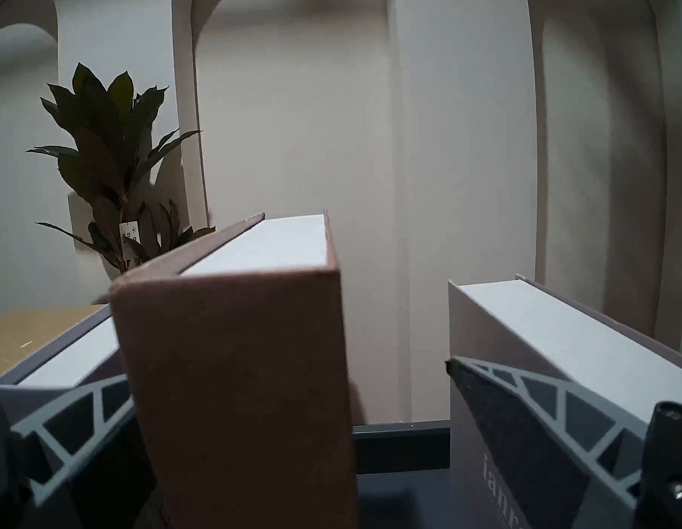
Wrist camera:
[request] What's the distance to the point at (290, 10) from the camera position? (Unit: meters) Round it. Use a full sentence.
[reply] The depth of the point at (290, 10) is 1.4 m.
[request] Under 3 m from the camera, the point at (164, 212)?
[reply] Yes.
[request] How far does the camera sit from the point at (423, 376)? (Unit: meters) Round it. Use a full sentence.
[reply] The camera sees the point at (423, 376) at a depth of 1.5 m.
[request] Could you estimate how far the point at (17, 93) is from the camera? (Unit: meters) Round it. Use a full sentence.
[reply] Looking through the camera, the point at (17, 93) is about 1.4 m away.
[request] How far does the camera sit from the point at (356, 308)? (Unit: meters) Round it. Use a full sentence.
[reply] Measured from the camera, the point at (356, 308) is 1.6 m away.
